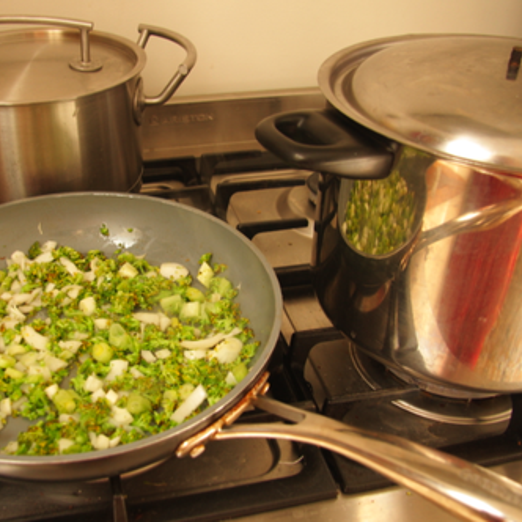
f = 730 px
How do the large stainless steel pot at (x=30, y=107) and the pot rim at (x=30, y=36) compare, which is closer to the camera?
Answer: The large stainless steel pot.
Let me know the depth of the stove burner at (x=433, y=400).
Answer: 51.1 cm.
